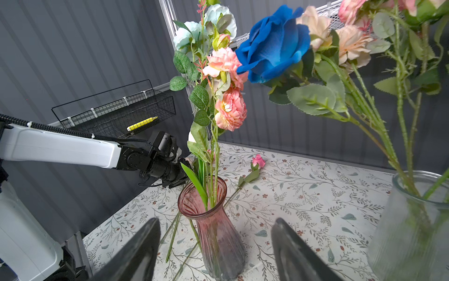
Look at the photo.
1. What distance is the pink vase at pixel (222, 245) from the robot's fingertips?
272 mm
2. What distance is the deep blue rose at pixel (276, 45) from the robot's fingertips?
148 mm
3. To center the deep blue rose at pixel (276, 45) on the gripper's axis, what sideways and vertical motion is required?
right: 57 mm, up: 93 mm
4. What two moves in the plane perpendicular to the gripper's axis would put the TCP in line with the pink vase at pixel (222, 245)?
right: 15 mm, down: 239 mm
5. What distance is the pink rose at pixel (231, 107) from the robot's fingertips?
196 mm
